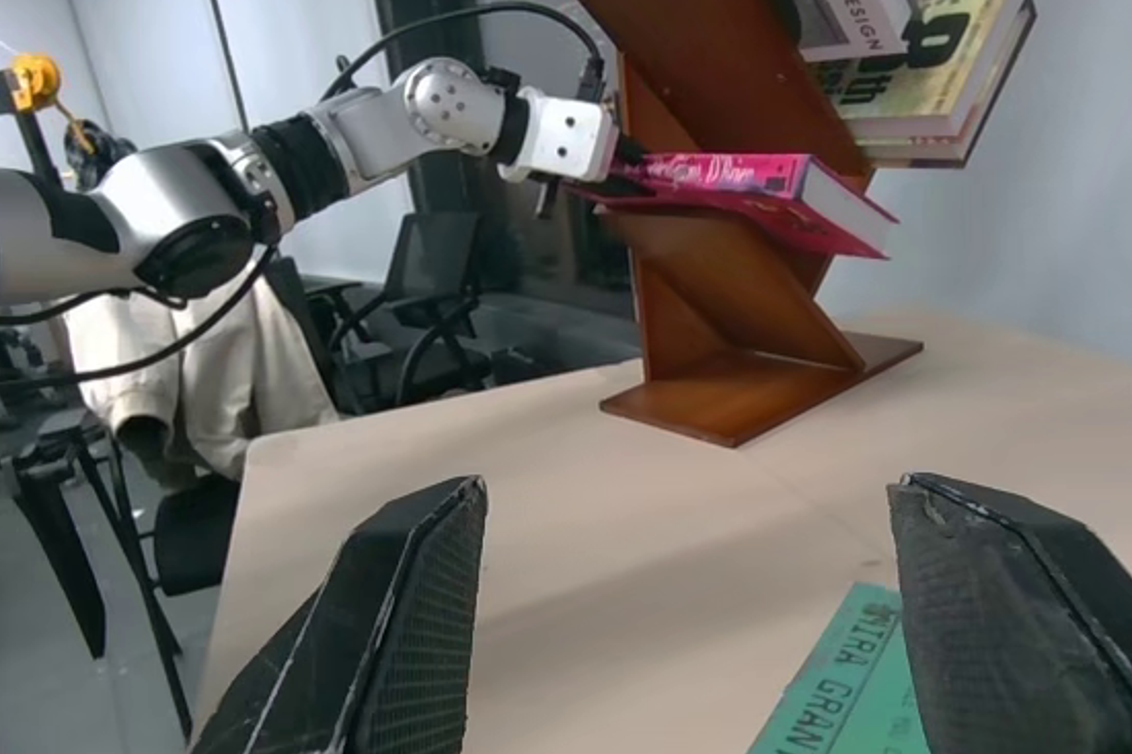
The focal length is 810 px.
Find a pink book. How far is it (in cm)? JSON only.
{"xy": [783, 192], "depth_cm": 53.6}
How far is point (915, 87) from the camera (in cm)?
62.3
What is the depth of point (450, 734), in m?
0.08
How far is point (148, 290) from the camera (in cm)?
45.9
